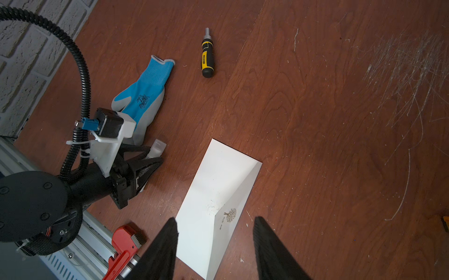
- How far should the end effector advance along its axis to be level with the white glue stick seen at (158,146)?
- Roughly 230 mm.
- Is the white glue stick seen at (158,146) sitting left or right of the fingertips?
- For the white glue stick seen at (158,146), it's left.
